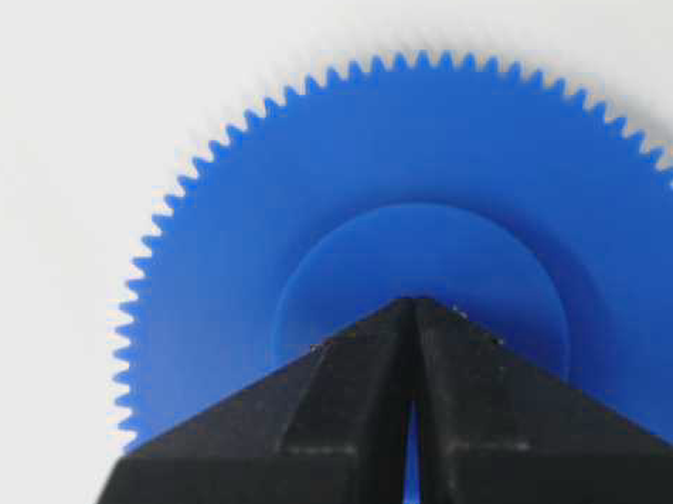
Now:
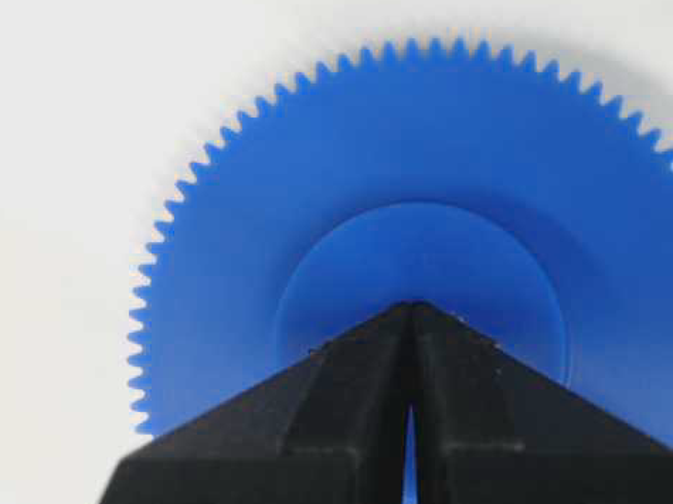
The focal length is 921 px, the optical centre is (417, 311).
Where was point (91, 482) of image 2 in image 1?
out of view
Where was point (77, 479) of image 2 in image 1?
out of view
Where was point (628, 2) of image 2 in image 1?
out of view
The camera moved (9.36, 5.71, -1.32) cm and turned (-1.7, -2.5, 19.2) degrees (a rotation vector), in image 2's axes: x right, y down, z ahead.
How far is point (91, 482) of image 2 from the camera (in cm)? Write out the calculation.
Match in image 1: out of view, so can't triangulate
Estimated depth ≈ 20.5 cm
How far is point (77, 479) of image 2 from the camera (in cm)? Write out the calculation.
Match in image 1: out of view, so can't triangulate
Estimated depth ≈ 20.5 cm
